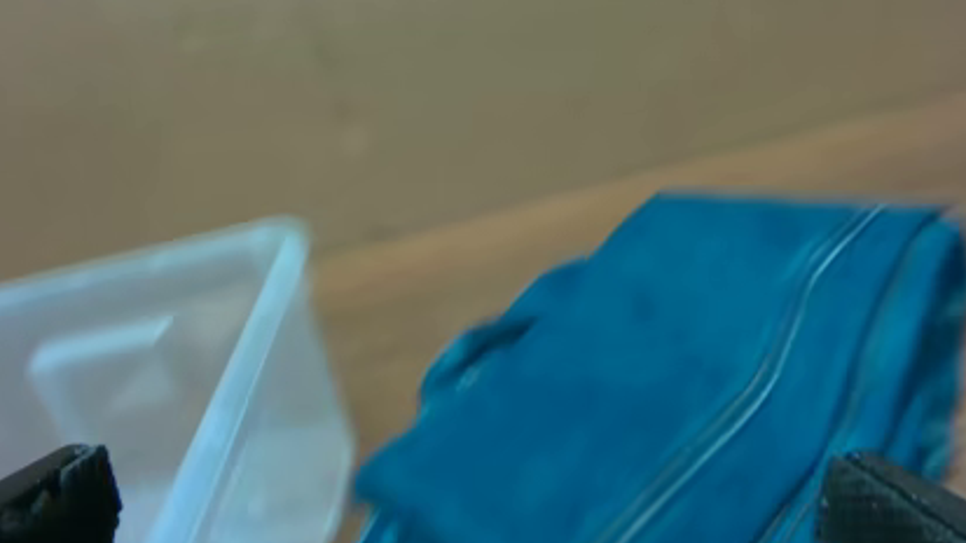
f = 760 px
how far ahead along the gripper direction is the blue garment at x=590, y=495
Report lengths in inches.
5.6in
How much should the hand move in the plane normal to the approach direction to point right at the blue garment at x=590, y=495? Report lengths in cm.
right by 4.6cm; down by 14.4cm
